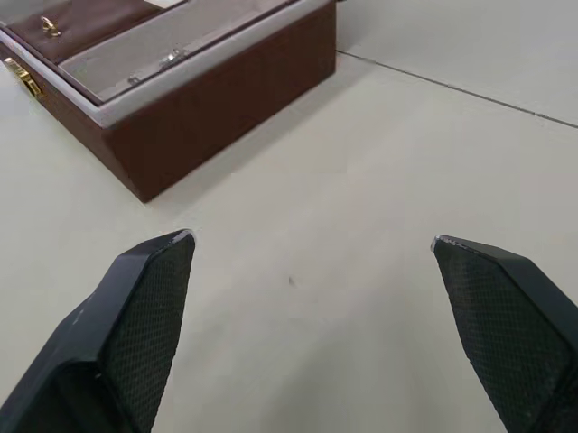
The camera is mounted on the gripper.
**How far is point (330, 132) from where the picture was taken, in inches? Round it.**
Point (330, 132) has a depth from the camera of 9 in.

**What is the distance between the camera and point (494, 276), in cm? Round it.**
In camera coordinates, point (494, 276) has a depth of 7 cm.

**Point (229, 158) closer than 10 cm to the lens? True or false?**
False

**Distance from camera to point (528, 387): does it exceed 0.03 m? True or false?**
True

